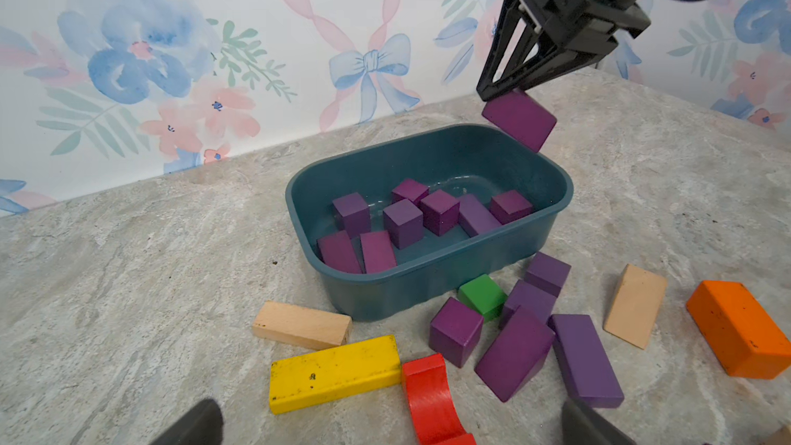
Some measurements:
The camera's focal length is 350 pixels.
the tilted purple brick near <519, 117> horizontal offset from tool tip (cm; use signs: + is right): +10
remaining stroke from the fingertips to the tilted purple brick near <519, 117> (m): 0.22
